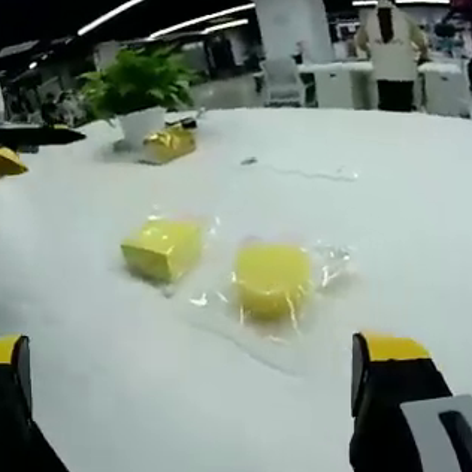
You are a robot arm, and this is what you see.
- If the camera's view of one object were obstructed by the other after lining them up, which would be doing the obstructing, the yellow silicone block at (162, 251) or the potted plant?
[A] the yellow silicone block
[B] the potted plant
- [A]
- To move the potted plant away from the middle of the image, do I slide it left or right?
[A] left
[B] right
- [A]
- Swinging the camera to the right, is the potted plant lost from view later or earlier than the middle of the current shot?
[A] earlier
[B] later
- [A]
